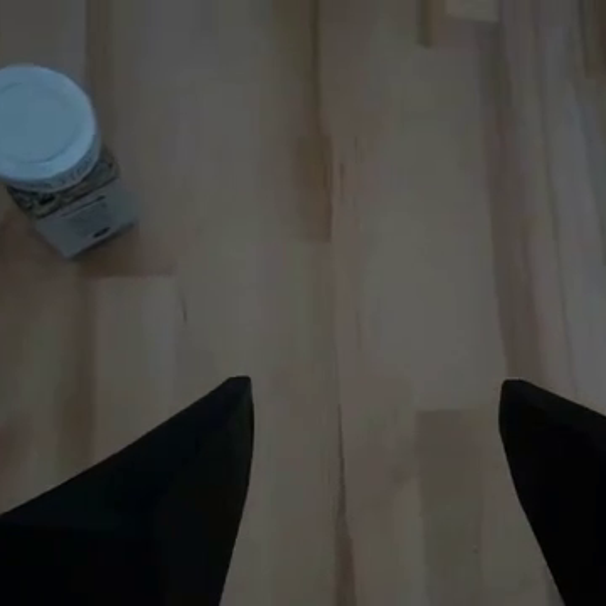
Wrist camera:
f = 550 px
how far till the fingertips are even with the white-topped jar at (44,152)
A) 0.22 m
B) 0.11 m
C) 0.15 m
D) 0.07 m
B) 0.11 m
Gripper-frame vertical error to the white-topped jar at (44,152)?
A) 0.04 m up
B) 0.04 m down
A) 0.04 m up
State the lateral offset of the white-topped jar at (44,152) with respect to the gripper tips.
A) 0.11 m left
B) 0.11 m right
A) 0.11 m left
